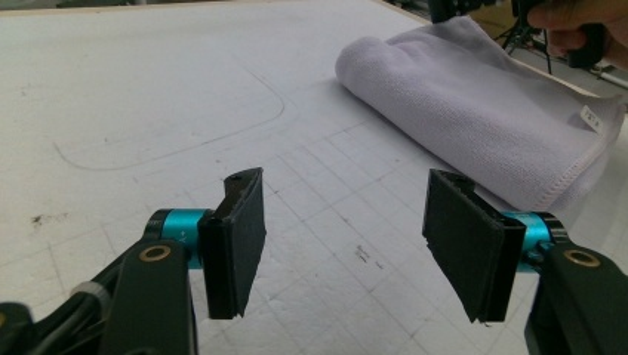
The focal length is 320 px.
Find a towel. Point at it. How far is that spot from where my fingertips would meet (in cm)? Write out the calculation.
Where the fingertips would meet: pixel (341, 198), depth ≈ 11.4 cm
Towel: pixel (488, 114), depth ≈ 20.7 cm
Ahead = object depth - fingertip depth = 20.7 - 11.4 = 9.3 cm
Right of the fingertips ≈ 10.3 cm
Down from the fingertips ≈ -4.8 cm
Total distance = sqrt(ahead^2 + right^2 + down^2) = sqrt(9.3^2 + 10.3^2 + (-4.8)^2) = 14.7 cm
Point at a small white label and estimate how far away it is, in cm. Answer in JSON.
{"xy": [594, 126], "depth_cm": 21.8}
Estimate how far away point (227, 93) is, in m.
0.242
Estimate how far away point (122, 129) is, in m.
0.193
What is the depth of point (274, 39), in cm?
33.5
